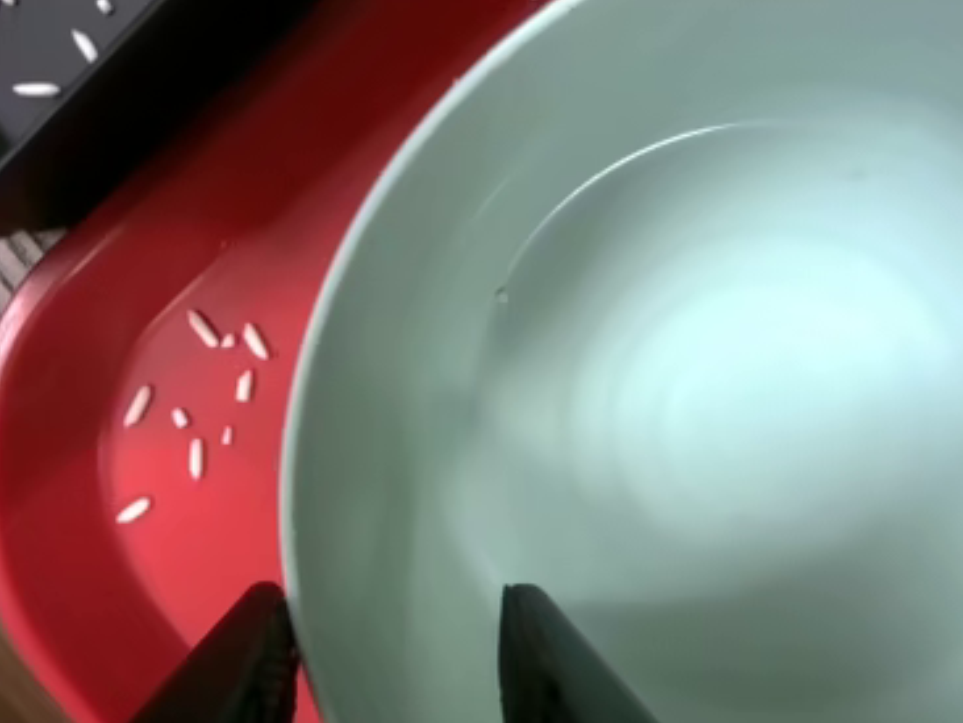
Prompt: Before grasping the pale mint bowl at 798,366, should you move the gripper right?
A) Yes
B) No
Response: A

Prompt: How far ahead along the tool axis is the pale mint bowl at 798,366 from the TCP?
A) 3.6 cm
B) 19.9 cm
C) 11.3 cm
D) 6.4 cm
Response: A

